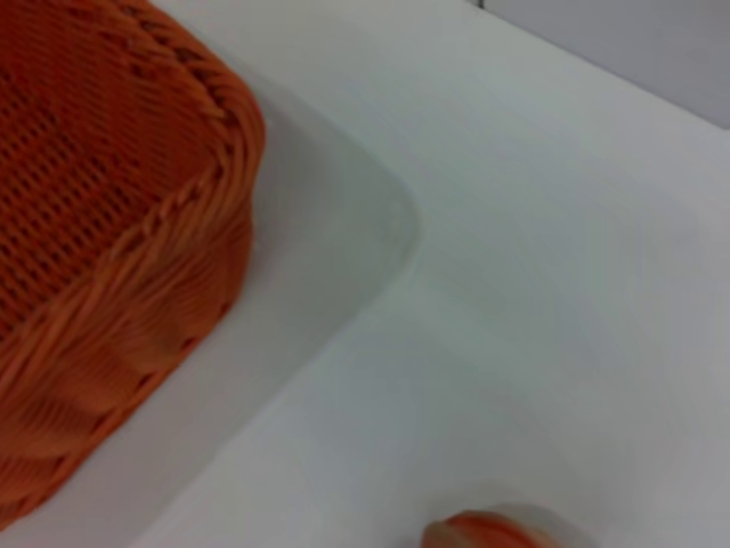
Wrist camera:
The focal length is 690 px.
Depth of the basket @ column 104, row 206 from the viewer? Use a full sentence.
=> The depth at the basket @ column 104, row 206 is 31.4 centimetres.
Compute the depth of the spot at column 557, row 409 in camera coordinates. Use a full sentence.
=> Measured from the camera, the spot at column 557, row 409 is 24.0 centimetres away.
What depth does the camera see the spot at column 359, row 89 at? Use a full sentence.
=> Measured from the camera, the spot at column 359, row 89 is 32.4 centimetres away.
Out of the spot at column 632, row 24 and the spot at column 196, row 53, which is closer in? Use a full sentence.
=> In the comparison between the spot at column 632, row 24 and the spot at column 196, row 53, the closer to the camera is the spot at column 196, row 53.
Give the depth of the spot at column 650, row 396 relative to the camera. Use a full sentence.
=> In this image, the depth of the spot at column 650, row 396 is roughly 23.7 centimetres.
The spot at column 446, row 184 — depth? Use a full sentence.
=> The camera is separated from the spot at column 446, row 184 by 29.1 centimetres.
